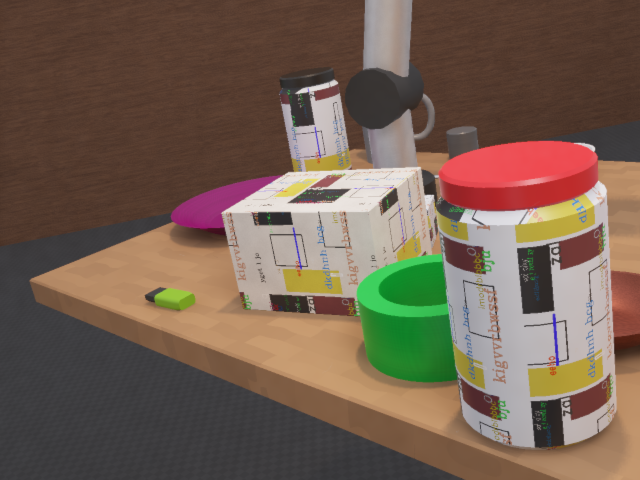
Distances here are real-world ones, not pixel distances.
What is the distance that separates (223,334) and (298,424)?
1491 mm

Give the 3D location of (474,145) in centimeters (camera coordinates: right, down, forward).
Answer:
(20.5, -12.5, 99.1)

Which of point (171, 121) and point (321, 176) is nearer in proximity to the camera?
point (321, 176)

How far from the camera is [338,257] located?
1.946 ft

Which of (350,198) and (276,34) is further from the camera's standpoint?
(276,34)

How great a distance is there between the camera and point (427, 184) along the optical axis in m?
0.820

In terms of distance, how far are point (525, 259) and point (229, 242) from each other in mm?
326

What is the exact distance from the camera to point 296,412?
2.106 meters

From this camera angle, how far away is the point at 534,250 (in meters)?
0.363

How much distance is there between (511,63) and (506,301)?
422.8 centimetres

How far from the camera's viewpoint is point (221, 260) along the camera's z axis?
0.793 meters

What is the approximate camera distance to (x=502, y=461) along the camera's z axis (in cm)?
41.2

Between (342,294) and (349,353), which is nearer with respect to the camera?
(349,353)

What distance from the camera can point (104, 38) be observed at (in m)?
4.040

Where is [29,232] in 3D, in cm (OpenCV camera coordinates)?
(-167.4, -4.3, 431.6)

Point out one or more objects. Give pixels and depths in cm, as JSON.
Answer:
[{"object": "jar", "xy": [314, 120], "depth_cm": 95.3}, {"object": "plug", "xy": [171, 298], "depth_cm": 68.3}]

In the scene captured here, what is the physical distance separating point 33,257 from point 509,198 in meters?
3.980

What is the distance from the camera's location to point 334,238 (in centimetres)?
58.8
